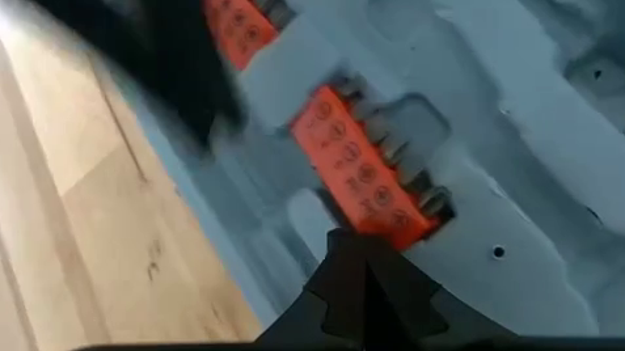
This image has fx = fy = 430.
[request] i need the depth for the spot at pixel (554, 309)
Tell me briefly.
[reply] That's 4.0 in.
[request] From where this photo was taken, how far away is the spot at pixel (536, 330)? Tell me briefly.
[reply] 4.0 in, roughly.
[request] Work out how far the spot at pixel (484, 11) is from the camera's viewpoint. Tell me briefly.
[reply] About 4.5 in.
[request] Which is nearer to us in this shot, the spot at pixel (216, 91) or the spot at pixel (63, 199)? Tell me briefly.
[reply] The closer one is the spot at pixel (216, 91).
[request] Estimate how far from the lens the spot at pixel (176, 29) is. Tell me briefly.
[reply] I'd say 2.7 in.
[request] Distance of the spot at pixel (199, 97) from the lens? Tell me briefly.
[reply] 3.0 in, roughly.
